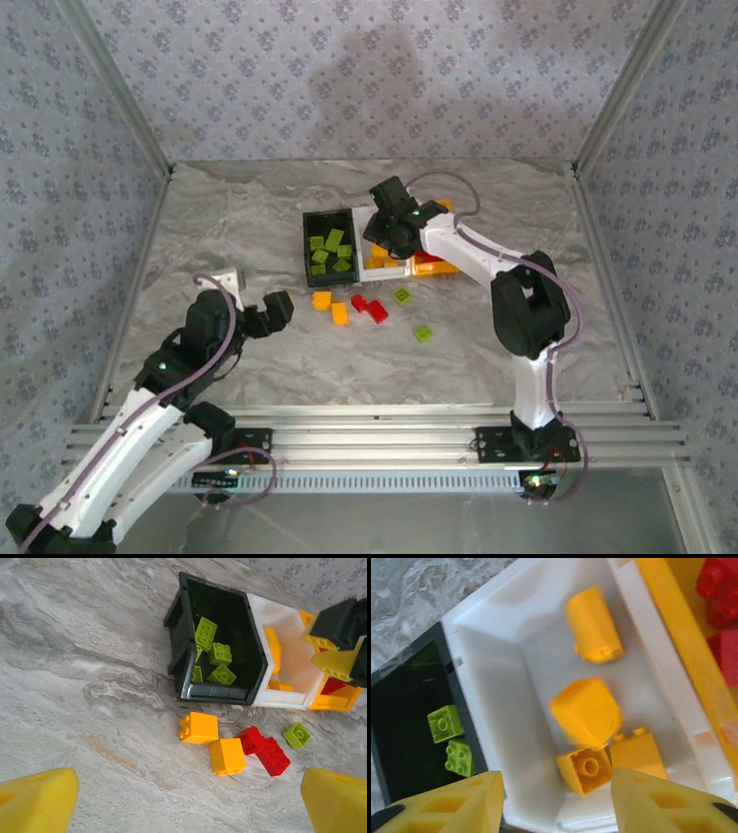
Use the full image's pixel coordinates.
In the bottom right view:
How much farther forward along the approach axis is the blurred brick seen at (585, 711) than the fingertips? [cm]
5.9 centimetres.

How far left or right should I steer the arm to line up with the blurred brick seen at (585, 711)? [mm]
Right 19 millimetres.

